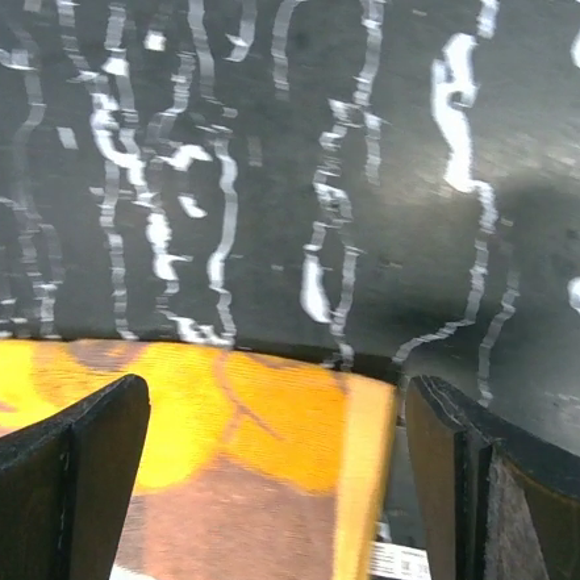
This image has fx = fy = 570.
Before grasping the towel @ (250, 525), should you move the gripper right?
No.
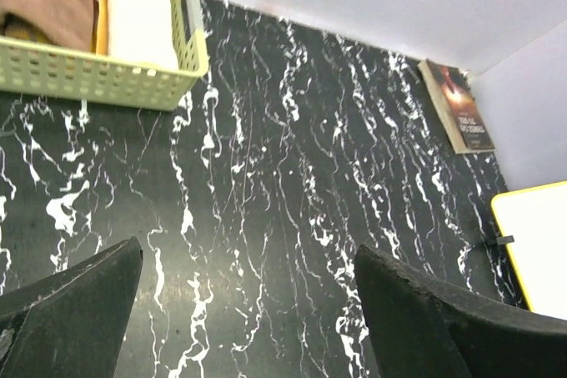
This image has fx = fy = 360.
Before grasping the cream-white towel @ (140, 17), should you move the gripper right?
No.
